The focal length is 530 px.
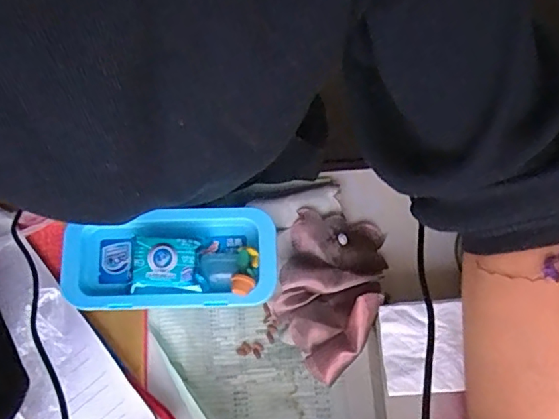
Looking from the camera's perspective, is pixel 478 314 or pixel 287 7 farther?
pixel 478 314

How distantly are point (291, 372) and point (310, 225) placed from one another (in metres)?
0.151

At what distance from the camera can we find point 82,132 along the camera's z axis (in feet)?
0.824

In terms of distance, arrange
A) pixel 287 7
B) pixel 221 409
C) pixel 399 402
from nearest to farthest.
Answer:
pixel 287 7 → pixel 399 402 → pixel 221 409

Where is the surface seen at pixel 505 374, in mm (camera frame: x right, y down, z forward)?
(125, 91, 291)

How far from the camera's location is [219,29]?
238 mm

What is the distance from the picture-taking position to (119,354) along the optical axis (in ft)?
1.745

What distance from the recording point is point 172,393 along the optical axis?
1.732 ft

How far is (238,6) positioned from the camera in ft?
0.760

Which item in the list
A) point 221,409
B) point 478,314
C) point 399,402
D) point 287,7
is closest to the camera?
point 287,7

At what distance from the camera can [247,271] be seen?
1.444ft

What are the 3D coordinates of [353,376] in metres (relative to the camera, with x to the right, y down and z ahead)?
(0.076, 0.173, 0.545)

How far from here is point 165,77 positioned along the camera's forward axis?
0.820 ft

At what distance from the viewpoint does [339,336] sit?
0.506 metres

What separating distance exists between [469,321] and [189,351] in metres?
0.310

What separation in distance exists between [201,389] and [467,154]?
37.7cm

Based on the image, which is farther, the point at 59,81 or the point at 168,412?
the point at 168,412

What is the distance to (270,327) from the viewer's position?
549 mm

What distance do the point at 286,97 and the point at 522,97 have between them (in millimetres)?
115

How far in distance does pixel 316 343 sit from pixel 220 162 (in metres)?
0.290

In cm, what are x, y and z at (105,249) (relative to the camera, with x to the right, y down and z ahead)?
(-15.2, 3.5, 46.3)

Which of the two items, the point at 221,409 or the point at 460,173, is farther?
the point at 221,409

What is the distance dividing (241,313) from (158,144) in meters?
0.319
